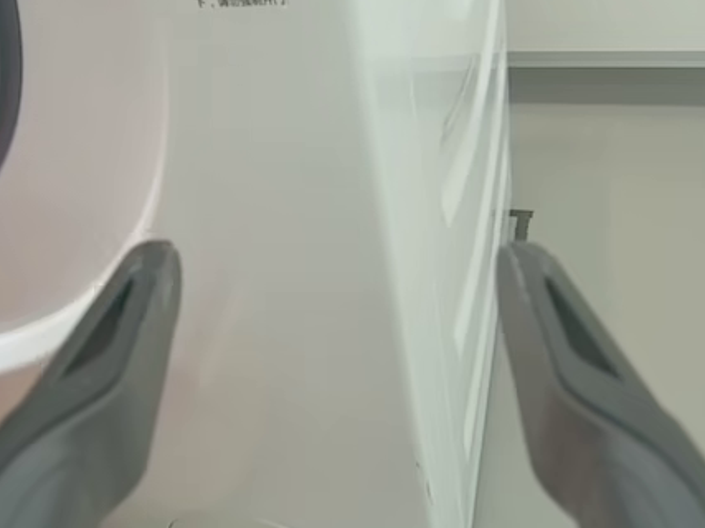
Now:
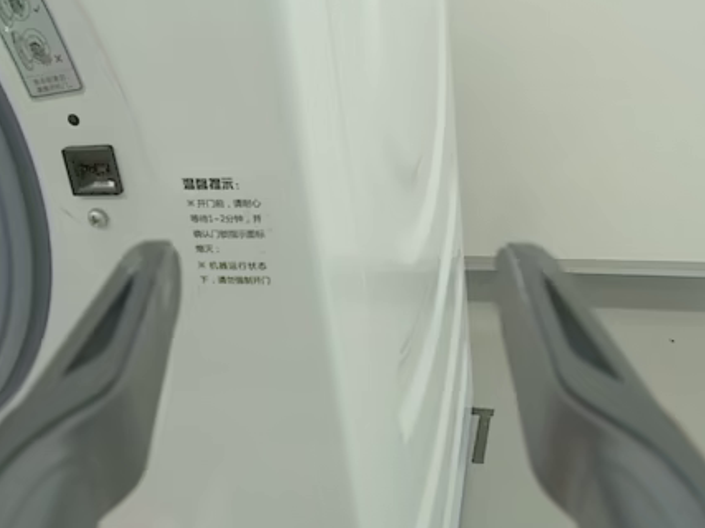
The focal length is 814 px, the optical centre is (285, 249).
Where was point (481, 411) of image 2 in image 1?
[519, 213]
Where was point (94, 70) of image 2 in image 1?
out of view
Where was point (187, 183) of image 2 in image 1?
out of view
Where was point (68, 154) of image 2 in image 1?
out of view
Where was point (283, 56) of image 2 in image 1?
out of view
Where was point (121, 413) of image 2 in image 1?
on the gripper
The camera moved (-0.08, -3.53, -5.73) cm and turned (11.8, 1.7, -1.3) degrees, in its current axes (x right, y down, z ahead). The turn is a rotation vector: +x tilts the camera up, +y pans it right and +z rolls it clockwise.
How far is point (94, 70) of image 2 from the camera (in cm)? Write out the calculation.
Same point in image 1: out of view, so can't triangulate
Depth by eye: about 31.2 cm
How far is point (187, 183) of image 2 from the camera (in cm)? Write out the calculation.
Same point in image 1: out of view, so can't triangulate
Depth by eye: about 30.2 cm
